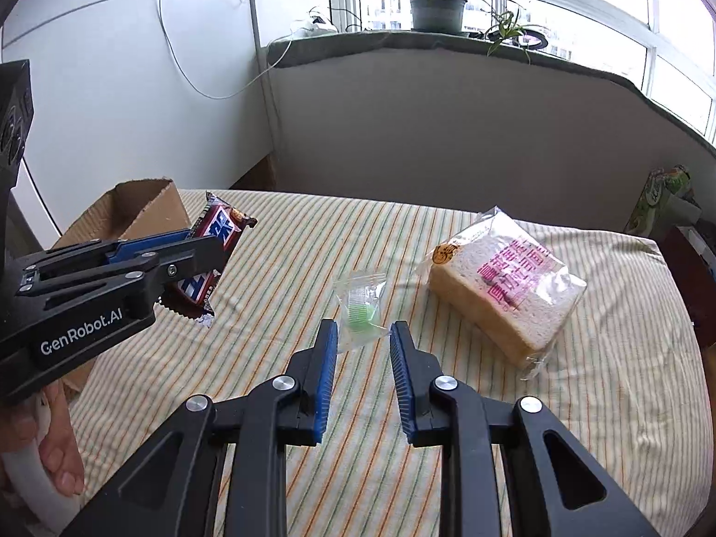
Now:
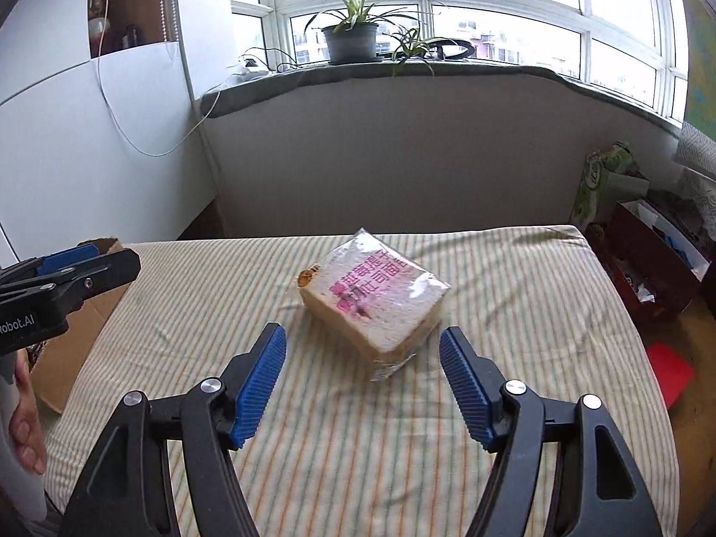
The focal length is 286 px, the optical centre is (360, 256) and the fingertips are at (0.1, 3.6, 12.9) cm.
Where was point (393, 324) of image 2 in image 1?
[541, 319]
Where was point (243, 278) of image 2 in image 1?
[340, 244]
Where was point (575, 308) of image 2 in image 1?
[663, 322]
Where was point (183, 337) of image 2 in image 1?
[262, 311]
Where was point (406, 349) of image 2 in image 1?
[549, 346]
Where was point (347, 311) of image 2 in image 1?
[499, 300]
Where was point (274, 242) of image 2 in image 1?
[374, 205]
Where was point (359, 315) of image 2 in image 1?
[508, 305]
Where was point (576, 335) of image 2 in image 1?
[664, 348]
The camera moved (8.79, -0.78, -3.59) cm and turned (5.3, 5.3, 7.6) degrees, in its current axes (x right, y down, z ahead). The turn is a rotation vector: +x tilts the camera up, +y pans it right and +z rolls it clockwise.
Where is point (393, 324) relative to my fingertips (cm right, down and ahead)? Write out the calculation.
Same point in image 1: (541, 319)
Lens distortion: too large to triangulate
Estimated depth ≈ 19.9 cm
Right of the camera ≈ 2.4 cm
Down from the camera ≈ 4.9 cm
Offset = (right, down, depth) − fingertips = (2.4, 4.9, 19.9) − (0.1, 3.6, 12.9) = (2.3, 1.3, 7.0) cm
Would closing now pinch that exact spot? no
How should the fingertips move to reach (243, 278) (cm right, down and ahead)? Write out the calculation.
Same point in image 1: (340, 244)
Lens distortion: too large to triangulate
Estimated depth ≈ 29.8 cm
Right of the camera ≈ -13.0 cm
Down from the camera ≈ 2.5 cm
Offset = (right, down, depth) − fingertips = (-13.0, 2.5, 29.8) − (0.1, 3.6, 12.9) = (-13.1, -1.1, 16.9) cm
Would closing now pinch that exact spot? no
